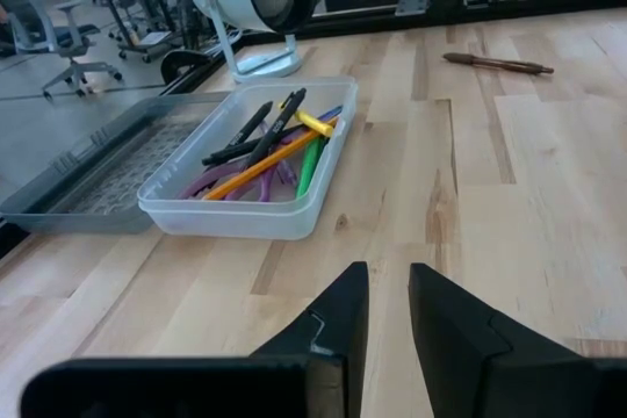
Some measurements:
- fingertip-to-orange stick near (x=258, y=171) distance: 21.5 centimeters
